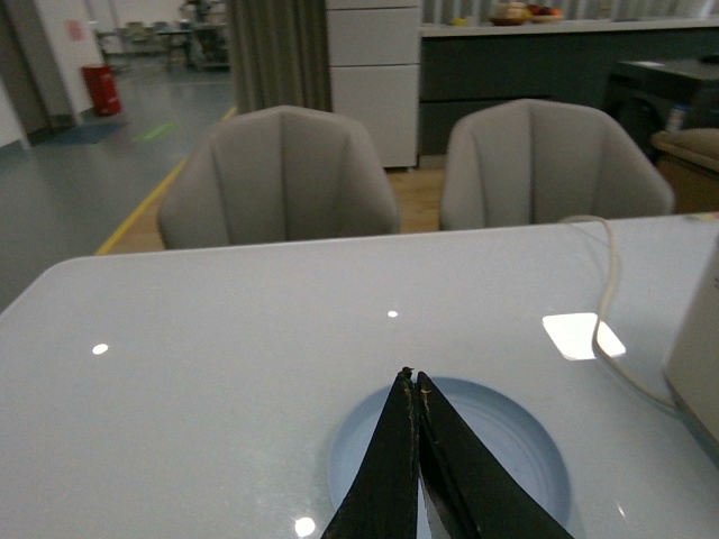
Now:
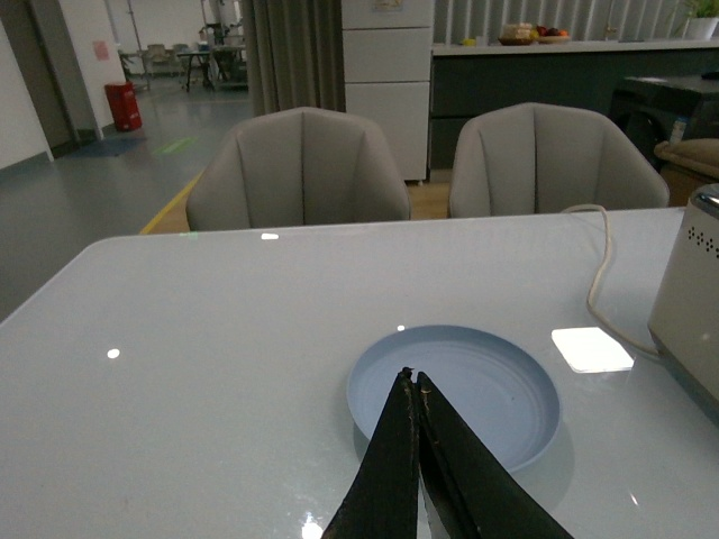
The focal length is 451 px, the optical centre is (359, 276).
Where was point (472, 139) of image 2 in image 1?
[464, 141]
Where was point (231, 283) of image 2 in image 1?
[204, 315]
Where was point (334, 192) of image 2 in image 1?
[318, 199]
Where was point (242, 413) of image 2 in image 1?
[210, 491]
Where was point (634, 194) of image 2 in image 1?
[636, 199]
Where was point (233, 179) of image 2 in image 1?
[208, 186]
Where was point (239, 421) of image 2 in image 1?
[207, 501]
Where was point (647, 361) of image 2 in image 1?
[662, 413]
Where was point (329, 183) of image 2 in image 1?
[313, 189]
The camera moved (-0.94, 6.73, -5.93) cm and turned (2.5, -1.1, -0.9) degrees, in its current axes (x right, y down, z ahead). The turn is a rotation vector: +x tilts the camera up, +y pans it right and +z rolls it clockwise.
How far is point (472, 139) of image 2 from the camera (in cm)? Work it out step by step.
In image 1: (464, 141)
Lens distortion: small
With the camera's turn undone = (464, 141) rotated by (-2.5, 1.1, 0.9) degrees = (474, 163)
Parallax in y = 163 − 139 = 24 px
Pixels from centre = 163 − 276 = -113 px
Depth = (focal length × move down − pixels from centre × move ahead) / parallax = (451 × 6.73 − (-113) × (-5.93)) / 24 = (3035.23 − 670.09) / 24 = 2365.14 / 24 = 98.5 cm
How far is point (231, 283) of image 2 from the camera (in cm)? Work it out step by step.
In image 1: (204, 315)
Lens distortion: small
With the camera's turn undone = (204, 315) rotated by (-2.5, 1.1, 0.9) degrees = (212, 332)
Parallax in y = 332 − 283 = 49 px
Pixels from centre = 332 − 276 = 56 px
Depth = (focal length × move down − pixels from centre × move ahead) / parallax = (451 × 6.73 − 56 × (-5.93)) / 49 = (3035.23 − (-332.08)) / 49 = 3367.31 / 49 = 68.7 cm
